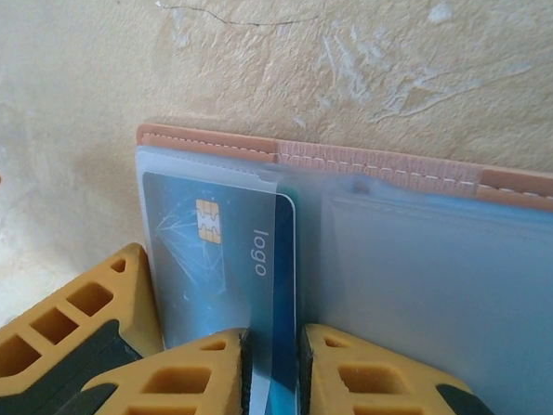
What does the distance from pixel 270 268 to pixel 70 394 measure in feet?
0.184

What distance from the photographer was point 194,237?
0.100 metres

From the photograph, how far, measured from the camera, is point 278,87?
87 millimetres

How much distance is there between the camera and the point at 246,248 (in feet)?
0.294

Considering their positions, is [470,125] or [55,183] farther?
[55,183]

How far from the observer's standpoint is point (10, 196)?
221 mm

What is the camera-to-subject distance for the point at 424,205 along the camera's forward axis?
2.68 inches

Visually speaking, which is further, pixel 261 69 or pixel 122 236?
pixel 122 236

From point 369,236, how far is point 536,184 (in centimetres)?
3.0

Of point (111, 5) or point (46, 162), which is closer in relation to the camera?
point (111, 5)

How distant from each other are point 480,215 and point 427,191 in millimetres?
11

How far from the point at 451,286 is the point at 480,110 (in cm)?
3.2

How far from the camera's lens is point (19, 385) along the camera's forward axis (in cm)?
8.2

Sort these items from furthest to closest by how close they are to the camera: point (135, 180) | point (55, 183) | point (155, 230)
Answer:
point (55, 183) > point (135, 180) > point (155, 230)

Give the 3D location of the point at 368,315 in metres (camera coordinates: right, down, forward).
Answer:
(0.020, 0.023, 0.079)

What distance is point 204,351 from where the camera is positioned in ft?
0.246

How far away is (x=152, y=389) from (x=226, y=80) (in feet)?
0.244

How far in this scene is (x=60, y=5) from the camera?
139 mm

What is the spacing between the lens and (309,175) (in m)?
0.085

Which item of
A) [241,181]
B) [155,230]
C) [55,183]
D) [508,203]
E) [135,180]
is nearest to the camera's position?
[508,203]

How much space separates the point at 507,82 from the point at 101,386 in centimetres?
8.6

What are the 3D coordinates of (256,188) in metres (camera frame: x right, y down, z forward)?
(-0.005, -0.004, 0.084)

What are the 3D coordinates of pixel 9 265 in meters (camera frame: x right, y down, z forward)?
(-0.188, 0.041, 0.254)
